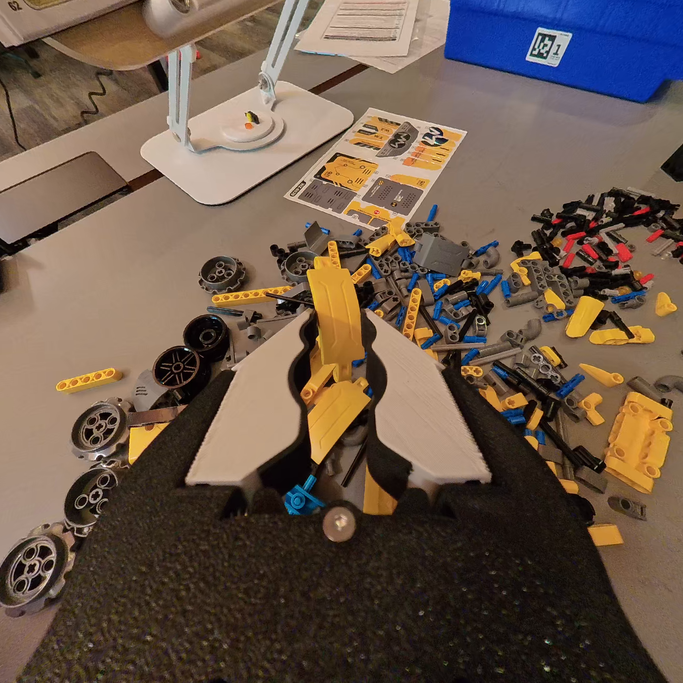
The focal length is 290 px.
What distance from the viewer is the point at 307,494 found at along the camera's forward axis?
155 millimetres

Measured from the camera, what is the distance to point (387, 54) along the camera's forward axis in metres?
0.43

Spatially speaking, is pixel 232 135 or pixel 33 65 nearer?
pixel 232 135

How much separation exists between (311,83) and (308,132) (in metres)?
0.13

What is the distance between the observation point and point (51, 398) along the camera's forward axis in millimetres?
207

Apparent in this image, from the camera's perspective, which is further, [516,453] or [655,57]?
[655,57]

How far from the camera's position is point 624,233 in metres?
0.26

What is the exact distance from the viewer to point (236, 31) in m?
2.32

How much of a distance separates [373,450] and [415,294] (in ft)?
0.57

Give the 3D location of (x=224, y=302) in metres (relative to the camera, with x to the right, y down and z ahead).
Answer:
(-0.094, -0.032, 0.230)

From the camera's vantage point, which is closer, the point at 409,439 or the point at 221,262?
the point at 409,439

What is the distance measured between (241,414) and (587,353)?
0.24 metres

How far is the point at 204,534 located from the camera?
0.165 feet

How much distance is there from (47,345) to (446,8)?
2.538ft

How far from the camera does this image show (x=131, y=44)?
0.17m

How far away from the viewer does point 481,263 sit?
0.25 metres

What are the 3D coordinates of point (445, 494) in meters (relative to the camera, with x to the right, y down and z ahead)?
(0.022, 0.033, 0.062)
